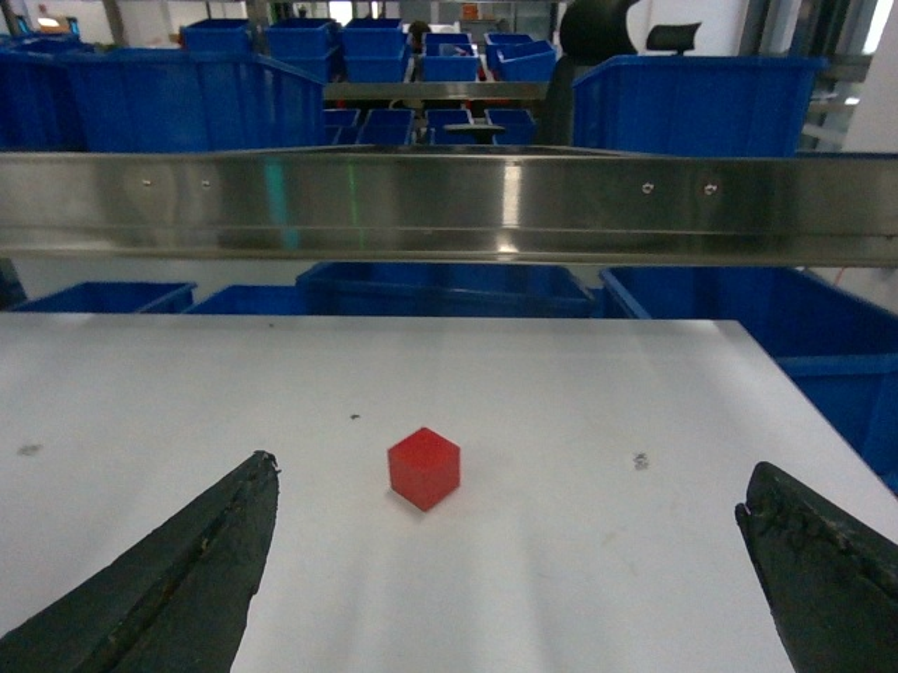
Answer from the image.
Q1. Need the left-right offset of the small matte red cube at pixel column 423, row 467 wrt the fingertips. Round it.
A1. Roughly 4 cm to the left.

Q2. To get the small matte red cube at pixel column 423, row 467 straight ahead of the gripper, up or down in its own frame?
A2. The gripper should go down.

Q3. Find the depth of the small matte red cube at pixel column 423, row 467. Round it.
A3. The depth is 36 cm.

